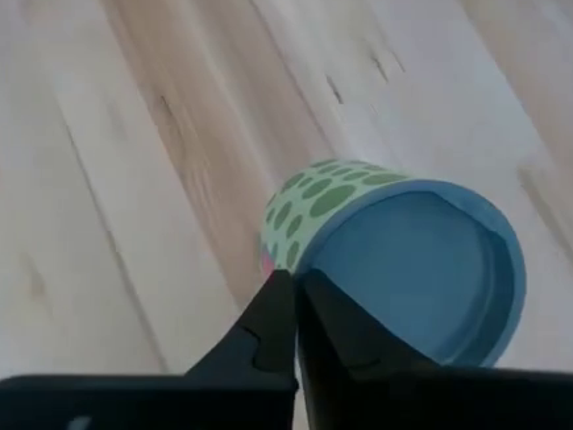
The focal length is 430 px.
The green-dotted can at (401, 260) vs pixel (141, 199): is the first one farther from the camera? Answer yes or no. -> No
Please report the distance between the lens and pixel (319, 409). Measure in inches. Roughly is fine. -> About 3 inches
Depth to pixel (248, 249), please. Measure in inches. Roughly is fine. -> About 9 inches
